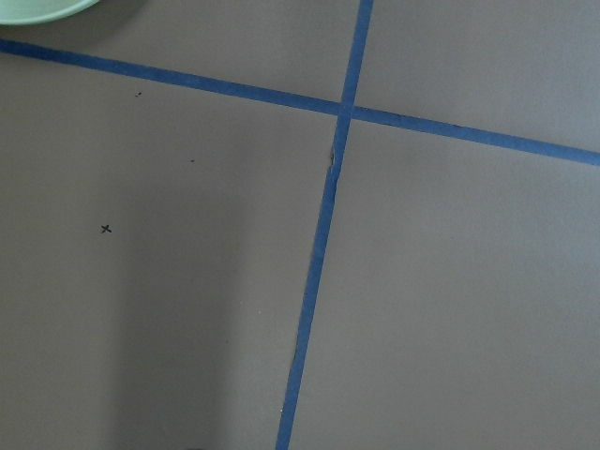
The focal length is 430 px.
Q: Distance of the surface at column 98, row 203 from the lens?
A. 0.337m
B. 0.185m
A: A.
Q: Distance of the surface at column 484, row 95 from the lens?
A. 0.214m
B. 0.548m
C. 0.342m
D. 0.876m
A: C.
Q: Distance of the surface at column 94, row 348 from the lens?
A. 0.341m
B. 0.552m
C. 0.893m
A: A.
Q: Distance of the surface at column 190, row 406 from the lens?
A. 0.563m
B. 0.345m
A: B.
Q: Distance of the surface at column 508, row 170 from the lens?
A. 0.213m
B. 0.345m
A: B.
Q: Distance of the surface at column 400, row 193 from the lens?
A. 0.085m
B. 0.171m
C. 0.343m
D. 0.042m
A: C.
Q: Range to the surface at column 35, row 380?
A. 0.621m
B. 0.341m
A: B.
